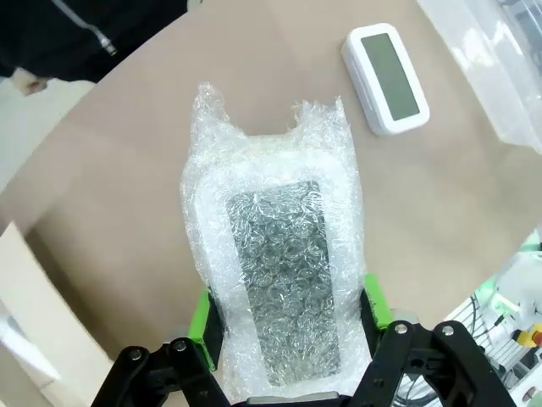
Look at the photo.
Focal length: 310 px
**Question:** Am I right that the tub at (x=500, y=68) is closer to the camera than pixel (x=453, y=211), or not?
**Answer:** yes

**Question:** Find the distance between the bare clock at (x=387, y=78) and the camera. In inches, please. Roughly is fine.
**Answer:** 13 in

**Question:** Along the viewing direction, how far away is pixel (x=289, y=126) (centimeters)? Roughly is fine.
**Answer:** 37 cm

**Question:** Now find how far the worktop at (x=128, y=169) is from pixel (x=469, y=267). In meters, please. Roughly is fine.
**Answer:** 0.53 m

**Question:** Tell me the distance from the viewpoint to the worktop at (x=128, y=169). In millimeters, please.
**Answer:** 375 mm

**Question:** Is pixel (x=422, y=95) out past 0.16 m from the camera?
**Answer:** yes

